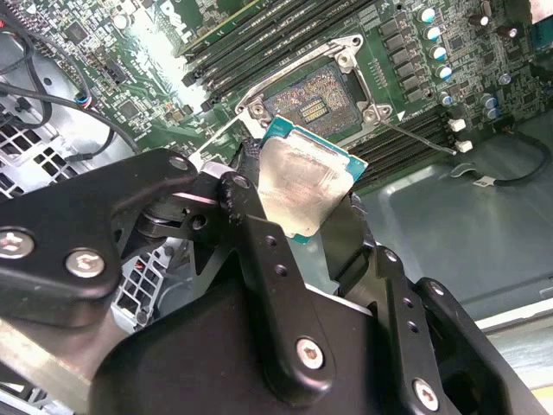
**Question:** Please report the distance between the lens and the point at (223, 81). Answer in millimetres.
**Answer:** That's 246 millimetres.

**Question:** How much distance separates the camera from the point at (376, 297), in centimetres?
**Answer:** Estimated at 9.8 centimetres.

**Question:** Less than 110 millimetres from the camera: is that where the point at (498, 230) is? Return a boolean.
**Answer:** false

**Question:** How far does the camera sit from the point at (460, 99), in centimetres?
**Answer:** About 25.2 centimetres.

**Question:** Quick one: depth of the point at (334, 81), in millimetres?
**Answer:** Approximately 245 millimetres.

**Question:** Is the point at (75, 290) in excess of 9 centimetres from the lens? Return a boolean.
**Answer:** false

